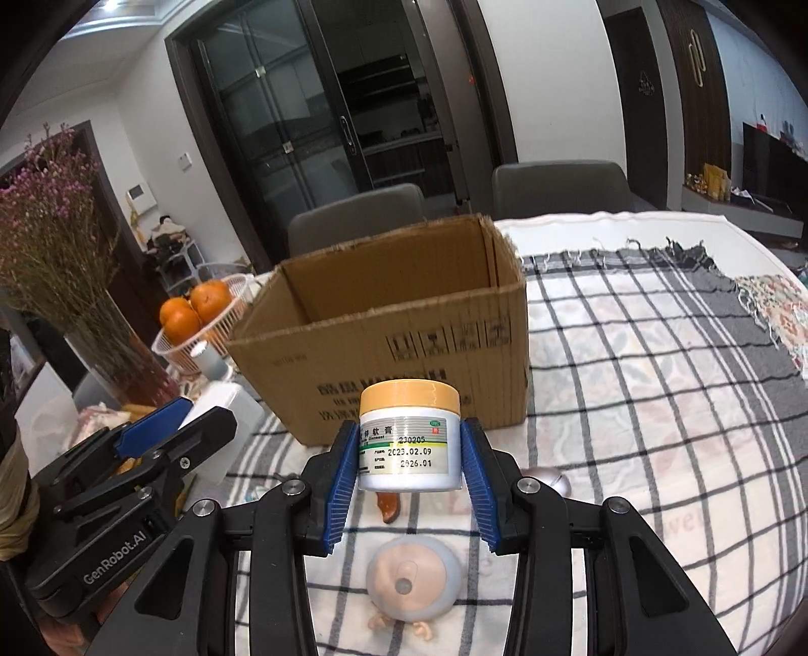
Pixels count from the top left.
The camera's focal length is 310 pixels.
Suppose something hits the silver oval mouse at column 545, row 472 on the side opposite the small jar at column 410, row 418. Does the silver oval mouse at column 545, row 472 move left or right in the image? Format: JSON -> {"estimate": "left"}
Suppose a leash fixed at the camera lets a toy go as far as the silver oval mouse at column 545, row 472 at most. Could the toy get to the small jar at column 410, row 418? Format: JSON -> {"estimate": "yes"}
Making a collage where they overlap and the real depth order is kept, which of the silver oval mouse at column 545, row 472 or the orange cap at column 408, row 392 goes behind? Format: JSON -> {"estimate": "the silver oval mouse"}
